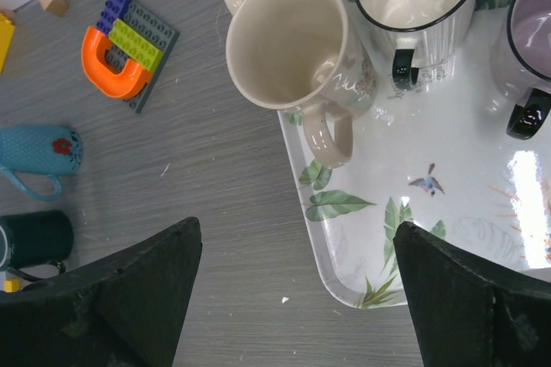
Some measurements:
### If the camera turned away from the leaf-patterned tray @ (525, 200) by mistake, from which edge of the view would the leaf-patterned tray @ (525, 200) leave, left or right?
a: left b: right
b

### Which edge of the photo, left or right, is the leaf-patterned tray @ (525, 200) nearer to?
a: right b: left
a

